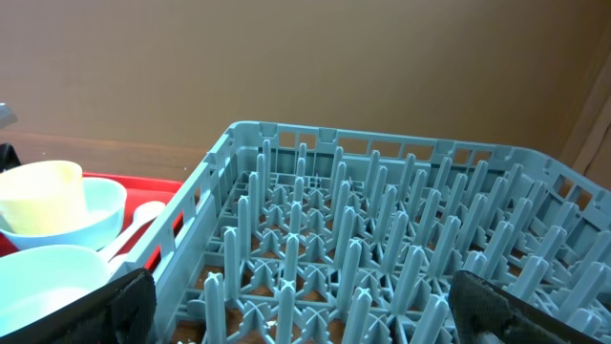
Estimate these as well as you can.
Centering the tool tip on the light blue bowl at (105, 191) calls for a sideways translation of 9.8 in to the left.
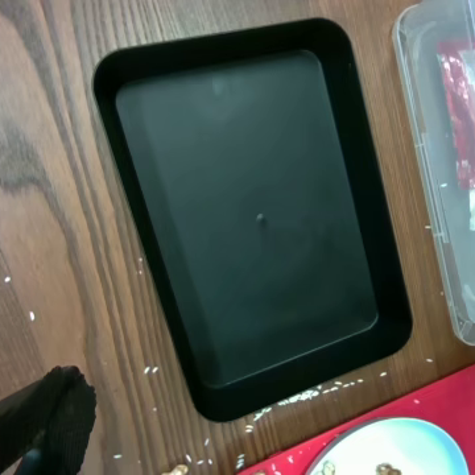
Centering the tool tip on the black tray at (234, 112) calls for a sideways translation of 2.0 in to the left.
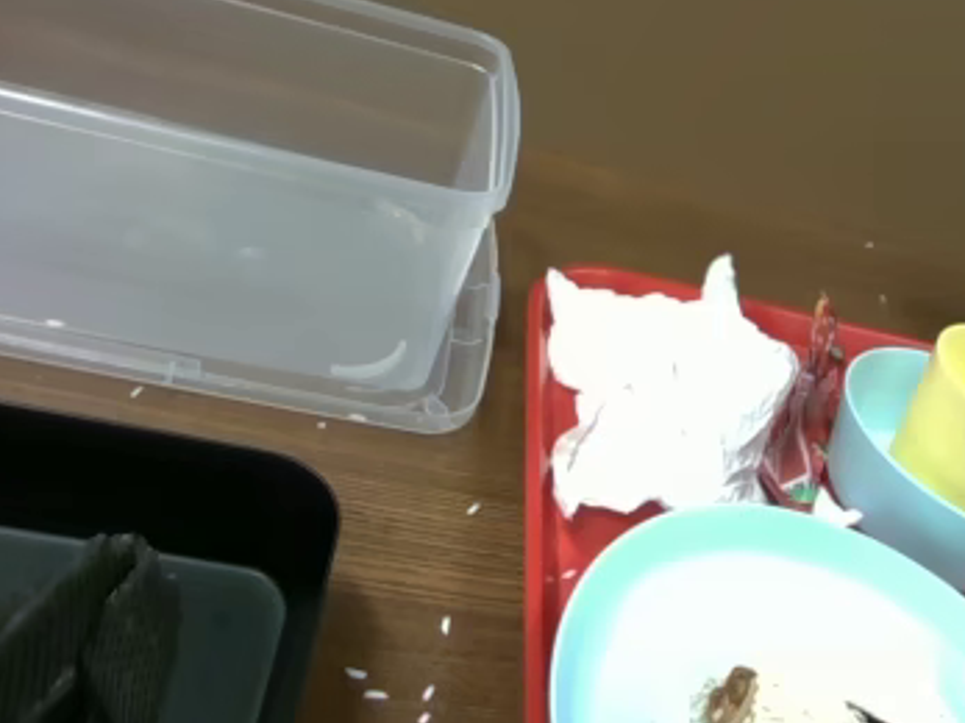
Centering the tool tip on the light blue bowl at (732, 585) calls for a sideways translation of 1.8 in to the right.
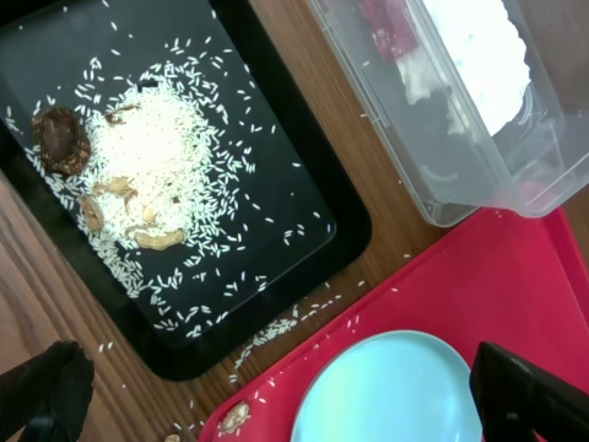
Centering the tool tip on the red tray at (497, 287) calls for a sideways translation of 8.3 in to the right.
